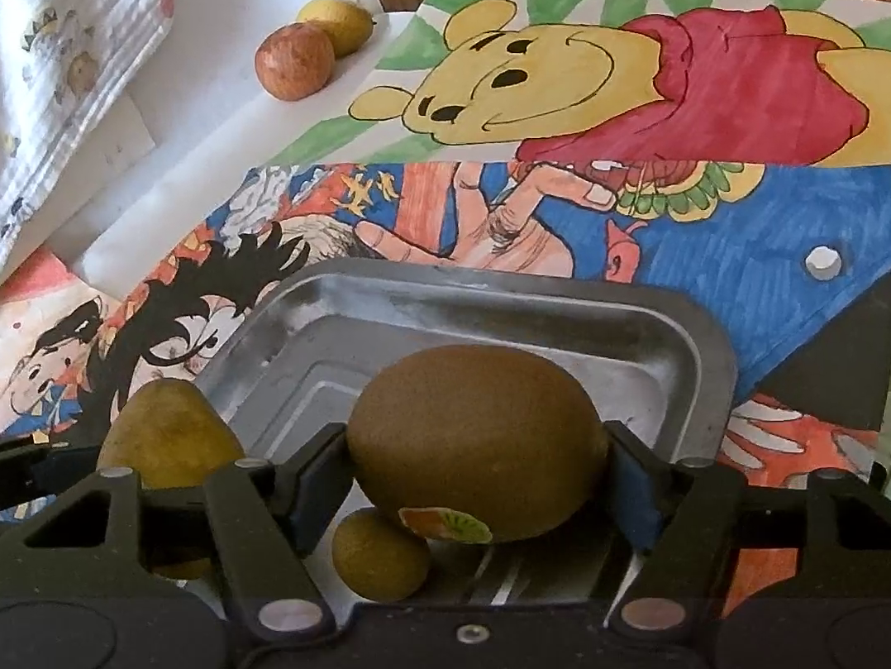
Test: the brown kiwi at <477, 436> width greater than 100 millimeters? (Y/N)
N
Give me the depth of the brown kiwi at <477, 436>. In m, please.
0.112 meters
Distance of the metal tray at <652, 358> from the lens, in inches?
7.0 inches
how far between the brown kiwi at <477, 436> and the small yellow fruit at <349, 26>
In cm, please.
46.3 centimeters
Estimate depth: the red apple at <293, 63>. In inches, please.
17.5 inches
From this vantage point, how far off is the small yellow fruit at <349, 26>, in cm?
48.7 centimeters
